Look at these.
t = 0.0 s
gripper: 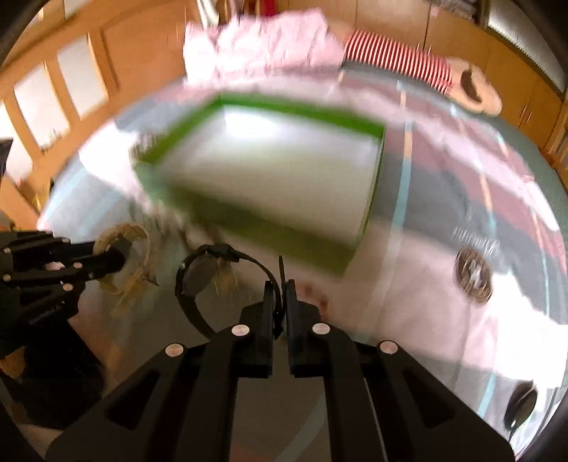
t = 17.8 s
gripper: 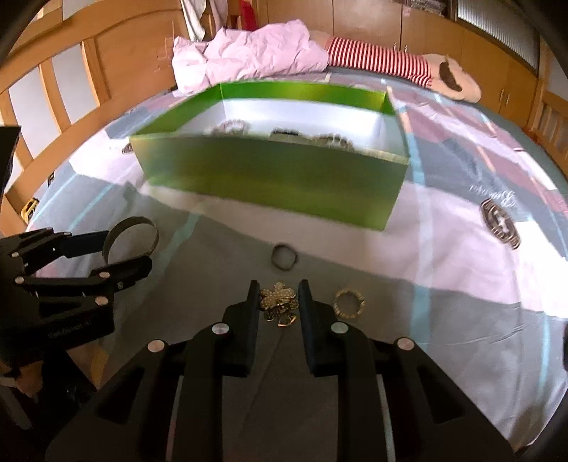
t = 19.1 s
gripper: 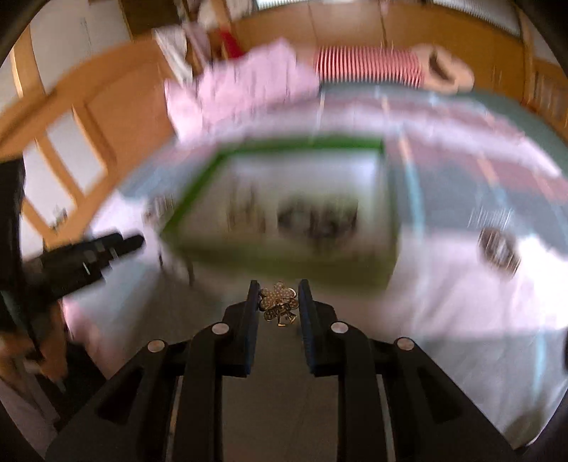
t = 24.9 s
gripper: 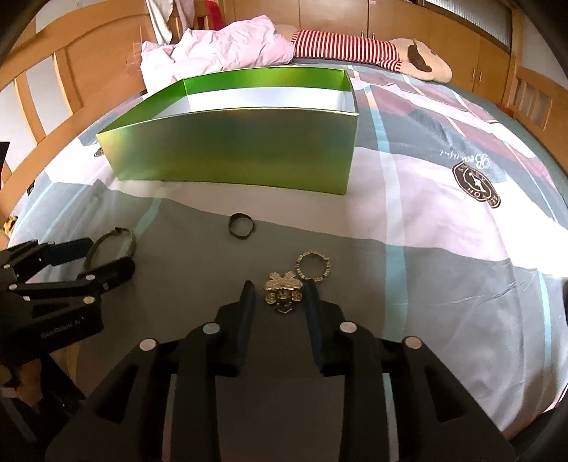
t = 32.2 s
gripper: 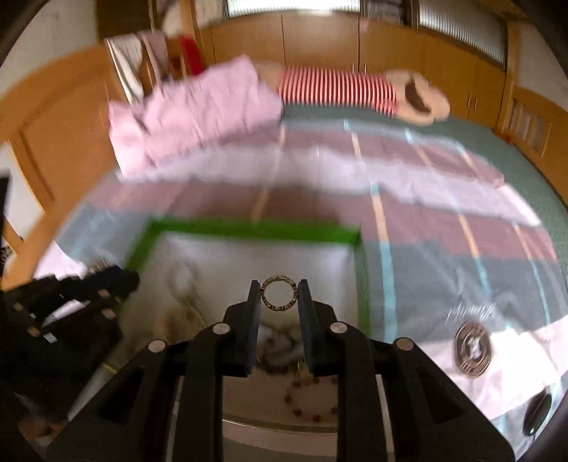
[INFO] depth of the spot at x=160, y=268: 29.1 centimeters
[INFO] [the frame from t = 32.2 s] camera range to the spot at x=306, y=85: 77.6 centimeters
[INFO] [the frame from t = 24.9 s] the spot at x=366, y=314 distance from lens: 11.5 centimeters
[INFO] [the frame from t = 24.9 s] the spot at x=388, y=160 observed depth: 20.9 centimeters
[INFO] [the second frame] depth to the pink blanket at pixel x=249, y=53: 52.3 centimeters
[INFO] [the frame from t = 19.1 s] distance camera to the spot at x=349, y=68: 76.6 centimeters
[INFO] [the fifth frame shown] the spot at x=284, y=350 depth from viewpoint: 20.7 centimeters
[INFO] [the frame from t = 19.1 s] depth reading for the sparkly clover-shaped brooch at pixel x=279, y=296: 12.5 centimeters
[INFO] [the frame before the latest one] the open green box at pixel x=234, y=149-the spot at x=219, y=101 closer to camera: the open green box at pixel x=234, y=149
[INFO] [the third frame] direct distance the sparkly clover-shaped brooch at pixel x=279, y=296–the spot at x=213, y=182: 28.2 centimeters
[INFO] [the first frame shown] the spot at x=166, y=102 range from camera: 48.4 centimeters
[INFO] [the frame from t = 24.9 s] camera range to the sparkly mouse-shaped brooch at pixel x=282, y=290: 12.3 centimeters
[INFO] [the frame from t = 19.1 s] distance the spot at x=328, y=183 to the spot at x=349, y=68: 83.9 centimeters
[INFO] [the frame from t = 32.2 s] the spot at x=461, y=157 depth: 48.2 centimeters
